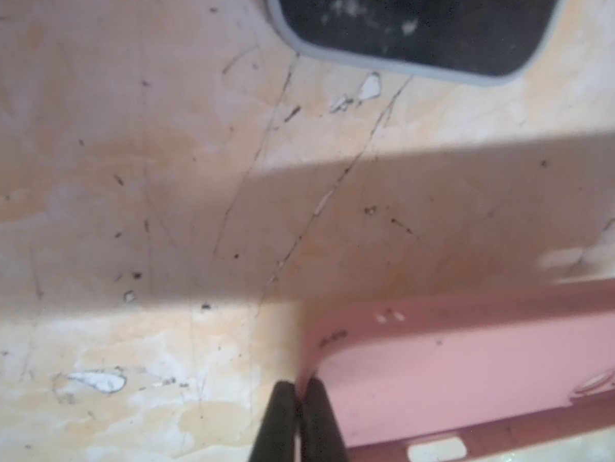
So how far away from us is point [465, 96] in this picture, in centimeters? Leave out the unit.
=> 10.0
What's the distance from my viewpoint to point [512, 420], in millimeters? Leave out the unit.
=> 139
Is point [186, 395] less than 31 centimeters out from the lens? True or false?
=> True
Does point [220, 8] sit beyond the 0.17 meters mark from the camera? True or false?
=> False
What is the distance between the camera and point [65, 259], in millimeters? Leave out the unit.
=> 92
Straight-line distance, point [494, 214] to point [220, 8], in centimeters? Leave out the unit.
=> 10.8
